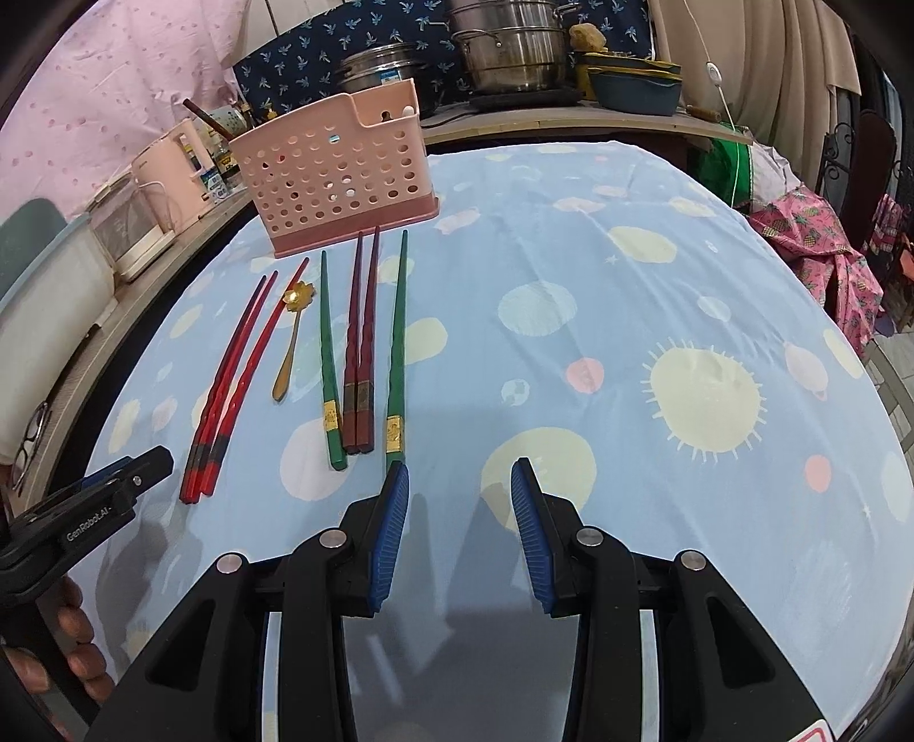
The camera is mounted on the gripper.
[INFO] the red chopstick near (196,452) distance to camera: 18.0 cm
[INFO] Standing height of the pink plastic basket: 13.4 cm
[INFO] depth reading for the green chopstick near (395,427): 16.3 cm
